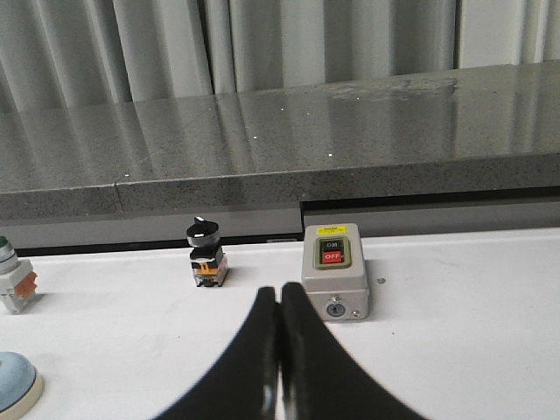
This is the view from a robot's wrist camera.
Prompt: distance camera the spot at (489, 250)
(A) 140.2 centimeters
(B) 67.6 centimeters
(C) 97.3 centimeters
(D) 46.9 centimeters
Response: D

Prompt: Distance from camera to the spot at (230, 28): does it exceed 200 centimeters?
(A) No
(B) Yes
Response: A

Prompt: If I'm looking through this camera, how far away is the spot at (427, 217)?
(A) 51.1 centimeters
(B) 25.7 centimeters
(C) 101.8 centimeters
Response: A

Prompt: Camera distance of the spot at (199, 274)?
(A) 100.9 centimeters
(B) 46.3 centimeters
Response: B

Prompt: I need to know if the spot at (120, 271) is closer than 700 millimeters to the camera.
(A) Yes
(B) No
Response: A

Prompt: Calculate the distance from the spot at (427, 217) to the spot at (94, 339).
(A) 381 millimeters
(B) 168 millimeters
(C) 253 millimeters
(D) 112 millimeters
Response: A

